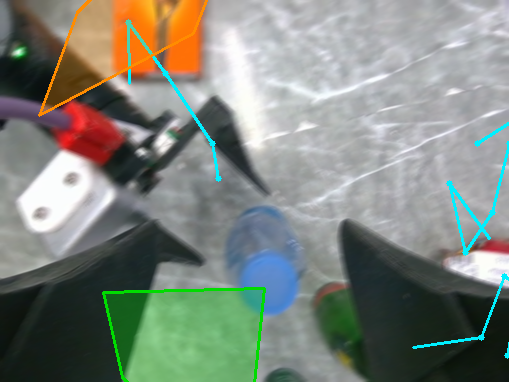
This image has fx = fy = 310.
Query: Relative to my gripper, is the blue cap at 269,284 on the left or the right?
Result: Right.
